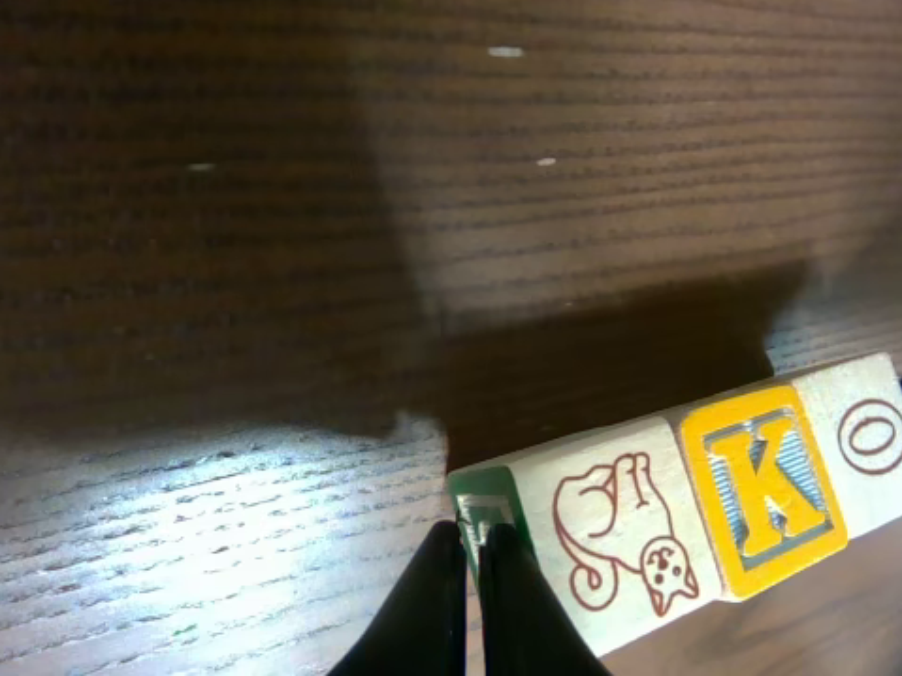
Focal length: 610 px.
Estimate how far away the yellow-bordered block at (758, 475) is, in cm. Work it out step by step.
True span: about 2.8 cm
Edges: (732, 398), (791, 573)
Apparent span = sqrt((791 - 732)^2 + (573 - 398)^2) = 185 px
Depth = focal length * true span / apparent span = 610 * 2.8 / 185 = 9.2 cm
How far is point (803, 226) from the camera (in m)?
0.13
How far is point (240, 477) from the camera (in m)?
0.09
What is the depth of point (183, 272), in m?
0.08
